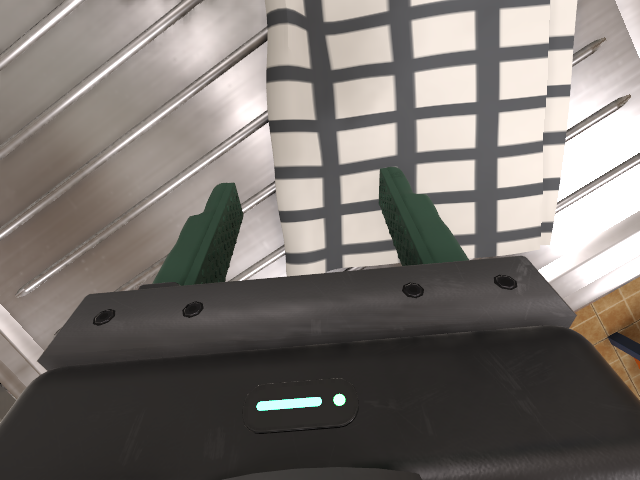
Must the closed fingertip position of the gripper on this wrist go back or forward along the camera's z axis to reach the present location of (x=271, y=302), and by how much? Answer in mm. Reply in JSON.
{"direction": "back", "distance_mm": 89}

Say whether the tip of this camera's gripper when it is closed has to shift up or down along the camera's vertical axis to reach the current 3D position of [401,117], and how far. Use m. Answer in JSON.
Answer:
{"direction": "up", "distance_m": 0.064}

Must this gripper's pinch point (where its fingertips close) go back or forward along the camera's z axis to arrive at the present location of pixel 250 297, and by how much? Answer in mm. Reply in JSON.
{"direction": "back", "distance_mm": 88}

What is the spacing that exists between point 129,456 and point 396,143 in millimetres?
229

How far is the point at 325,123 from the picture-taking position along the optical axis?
224 mm

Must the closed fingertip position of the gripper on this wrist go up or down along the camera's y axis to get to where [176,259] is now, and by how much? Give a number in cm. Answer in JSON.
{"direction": "down", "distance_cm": 3.1}

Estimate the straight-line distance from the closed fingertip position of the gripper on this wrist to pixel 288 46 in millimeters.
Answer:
109

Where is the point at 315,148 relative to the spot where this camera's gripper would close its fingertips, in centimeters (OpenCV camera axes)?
(0.2, -4.0, 6.1)

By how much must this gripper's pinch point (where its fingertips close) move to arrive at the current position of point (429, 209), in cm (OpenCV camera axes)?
(4.7, 1.3, -4.1)

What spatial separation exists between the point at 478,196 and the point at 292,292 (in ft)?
0.704

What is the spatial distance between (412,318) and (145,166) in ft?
0.799

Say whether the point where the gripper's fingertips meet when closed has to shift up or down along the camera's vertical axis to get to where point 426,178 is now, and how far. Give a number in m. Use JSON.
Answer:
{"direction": "up", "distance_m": 0.022}

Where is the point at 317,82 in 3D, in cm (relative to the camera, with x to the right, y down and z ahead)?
(-0.2, -10.7, 21.6)

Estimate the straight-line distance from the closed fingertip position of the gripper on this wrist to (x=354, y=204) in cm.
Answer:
8.7

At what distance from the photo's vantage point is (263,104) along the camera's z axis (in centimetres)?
23.3

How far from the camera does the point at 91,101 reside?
232 mm

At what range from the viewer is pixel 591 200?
0.247 meters

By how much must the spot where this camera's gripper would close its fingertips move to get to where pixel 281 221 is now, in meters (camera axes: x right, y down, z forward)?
(-0.023, 0.010, 0.077)

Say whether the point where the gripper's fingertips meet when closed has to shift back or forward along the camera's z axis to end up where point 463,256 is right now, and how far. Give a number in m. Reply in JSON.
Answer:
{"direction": "back", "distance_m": 0.064}

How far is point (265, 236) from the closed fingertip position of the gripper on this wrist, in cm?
10.0
